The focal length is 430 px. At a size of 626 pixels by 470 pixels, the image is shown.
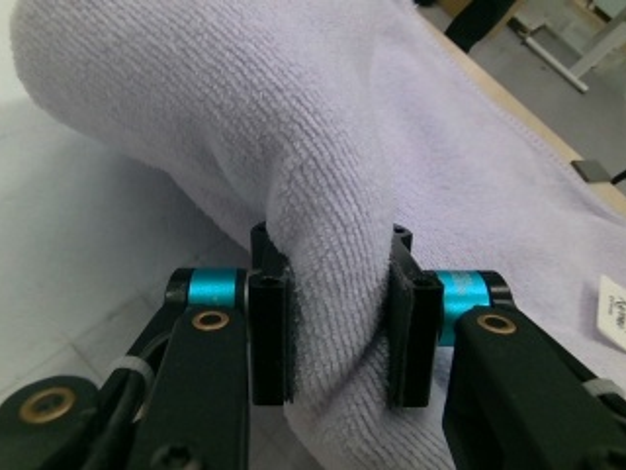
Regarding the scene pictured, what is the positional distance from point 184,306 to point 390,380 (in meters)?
0.04

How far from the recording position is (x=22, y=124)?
0.12m

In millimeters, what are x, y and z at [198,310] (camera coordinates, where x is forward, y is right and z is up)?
(71, -20, -13)

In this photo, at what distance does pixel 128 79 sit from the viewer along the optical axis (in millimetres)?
82

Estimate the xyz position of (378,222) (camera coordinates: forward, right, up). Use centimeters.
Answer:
(8.5, 1.3, 0.3)

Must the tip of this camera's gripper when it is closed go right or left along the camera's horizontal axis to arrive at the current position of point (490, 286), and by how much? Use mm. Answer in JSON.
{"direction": "right", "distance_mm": 31}

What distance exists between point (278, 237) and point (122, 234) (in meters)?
0.05

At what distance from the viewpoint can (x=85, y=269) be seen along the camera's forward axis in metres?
0.10

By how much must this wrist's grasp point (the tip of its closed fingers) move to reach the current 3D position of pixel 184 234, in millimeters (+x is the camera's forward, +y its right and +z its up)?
(9, -40, 8)

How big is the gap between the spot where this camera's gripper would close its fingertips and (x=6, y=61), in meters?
0.12

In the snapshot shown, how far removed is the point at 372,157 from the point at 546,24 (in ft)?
12.40

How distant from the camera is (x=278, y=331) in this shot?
76 millimetres

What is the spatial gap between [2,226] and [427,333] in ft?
0.33

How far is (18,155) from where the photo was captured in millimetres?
111

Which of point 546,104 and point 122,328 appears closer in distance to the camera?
point 122,328

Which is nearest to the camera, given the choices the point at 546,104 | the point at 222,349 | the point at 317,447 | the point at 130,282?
the point at 222,349

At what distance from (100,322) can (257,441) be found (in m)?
0.05

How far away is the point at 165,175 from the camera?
5.16 inches

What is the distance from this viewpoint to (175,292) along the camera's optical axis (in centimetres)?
7.6

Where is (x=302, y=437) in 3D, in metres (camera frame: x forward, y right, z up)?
(0.085, -0.002, -0.041)

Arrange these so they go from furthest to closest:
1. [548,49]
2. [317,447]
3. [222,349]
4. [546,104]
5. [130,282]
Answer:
[548,49]
[546,104]
[130,282]
[317,447]
[222,349]

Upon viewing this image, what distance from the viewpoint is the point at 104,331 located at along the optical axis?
0.322ft

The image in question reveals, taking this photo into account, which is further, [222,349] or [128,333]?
[128,333]

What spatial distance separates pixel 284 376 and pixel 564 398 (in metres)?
0.04

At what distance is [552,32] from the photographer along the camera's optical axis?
3.13m

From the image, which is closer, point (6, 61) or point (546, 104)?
point (6, 61)

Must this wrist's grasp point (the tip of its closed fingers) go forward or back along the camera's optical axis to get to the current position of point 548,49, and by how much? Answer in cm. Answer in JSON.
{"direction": "forward", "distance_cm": 271.8}
